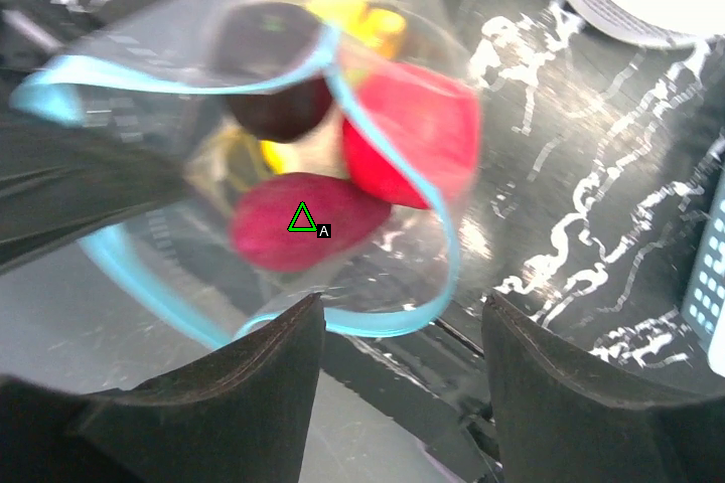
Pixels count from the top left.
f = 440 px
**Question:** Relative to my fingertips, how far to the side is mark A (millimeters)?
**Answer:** 43 mm to the left

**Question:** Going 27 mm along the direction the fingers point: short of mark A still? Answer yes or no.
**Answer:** yes

